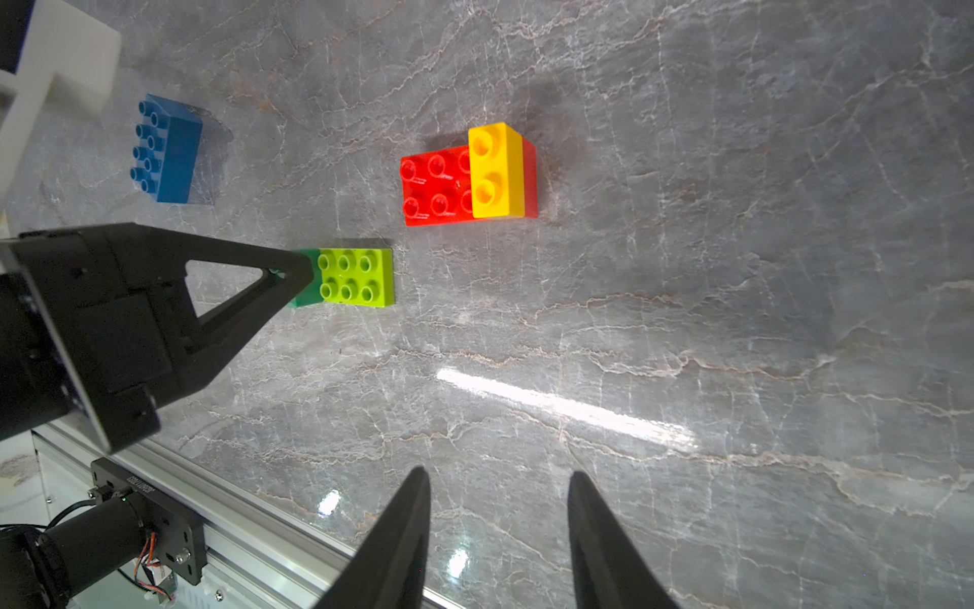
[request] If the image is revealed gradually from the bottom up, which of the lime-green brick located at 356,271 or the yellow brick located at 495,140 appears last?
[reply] the yellow brick
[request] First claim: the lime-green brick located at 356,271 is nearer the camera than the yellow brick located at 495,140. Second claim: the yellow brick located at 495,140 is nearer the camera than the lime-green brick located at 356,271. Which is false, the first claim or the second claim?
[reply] the first claim
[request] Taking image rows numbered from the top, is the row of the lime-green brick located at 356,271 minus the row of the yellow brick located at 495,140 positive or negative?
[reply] positive
